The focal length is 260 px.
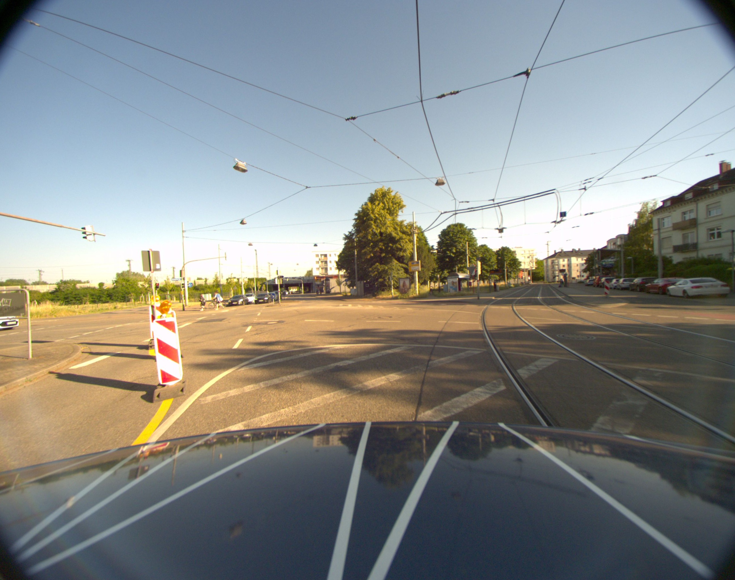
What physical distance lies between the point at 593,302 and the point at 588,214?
562cm

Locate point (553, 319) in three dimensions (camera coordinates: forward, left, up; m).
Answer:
(10.50, -7.52, -1.10)

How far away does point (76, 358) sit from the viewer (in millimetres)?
7267

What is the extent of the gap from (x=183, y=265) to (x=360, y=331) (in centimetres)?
3266

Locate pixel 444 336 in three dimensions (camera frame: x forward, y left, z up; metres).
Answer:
(7.90, -2.30, -1.35)

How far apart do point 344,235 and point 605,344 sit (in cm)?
3535

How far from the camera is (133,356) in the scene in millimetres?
7470

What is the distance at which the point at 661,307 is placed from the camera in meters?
13.1

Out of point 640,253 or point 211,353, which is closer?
point 211,353

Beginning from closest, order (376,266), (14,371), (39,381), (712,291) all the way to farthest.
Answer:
(39,381) → (14,371) → (712,291) → (376,266)

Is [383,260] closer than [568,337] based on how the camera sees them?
No

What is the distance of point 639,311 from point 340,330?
13.5 meters

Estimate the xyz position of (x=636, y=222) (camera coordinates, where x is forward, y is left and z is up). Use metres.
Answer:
(50.19, -52.06, 13.68)

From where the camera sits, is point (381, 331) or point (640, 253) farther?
point (640, 253)

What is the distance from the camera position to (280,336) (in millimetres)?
9439

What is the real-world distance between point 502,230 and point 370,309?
10563 mm

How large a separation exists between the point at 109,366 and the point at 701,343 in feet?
47.2

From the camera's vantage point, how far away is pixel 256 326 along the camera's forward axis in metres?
11.9

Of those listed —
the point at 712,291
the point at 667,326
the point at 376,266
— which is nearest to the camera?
the point at 667,326

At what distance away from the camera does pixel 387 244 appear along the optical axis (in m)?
34.9

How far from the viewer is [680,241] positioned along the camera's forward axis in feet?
138

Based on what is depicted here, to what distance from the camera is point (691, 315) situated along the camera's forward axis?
1020 centimetres

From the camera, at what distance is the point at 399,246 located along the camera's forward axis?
111ft
